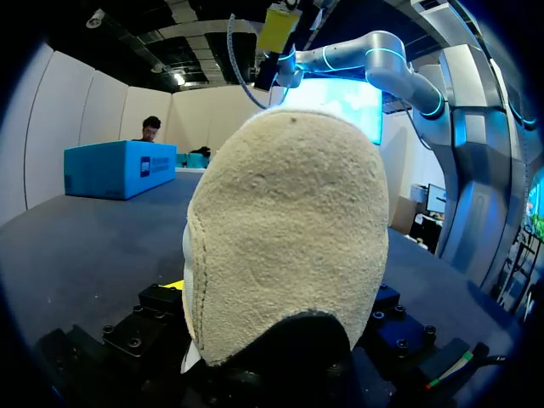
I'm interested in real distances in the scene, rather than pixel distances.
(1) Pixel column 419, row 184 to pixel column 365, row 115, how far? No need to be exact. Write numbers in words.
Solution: one hundred seventy-three centimetres
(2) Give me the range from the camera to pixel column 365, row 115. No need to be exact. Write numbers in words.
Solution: one hundred thirty-three centimetres
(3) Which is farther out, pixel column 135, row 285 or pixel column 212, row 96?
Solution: pixel column 212, row 96
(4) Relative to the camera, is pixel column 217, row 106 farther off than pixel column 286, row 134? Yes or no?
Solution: yes
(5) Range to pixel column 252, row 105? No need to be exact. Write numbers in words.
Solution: two hundred four centimetres
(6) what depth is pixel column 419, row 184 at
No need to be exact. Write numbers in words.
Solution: two hundred ten centimetres
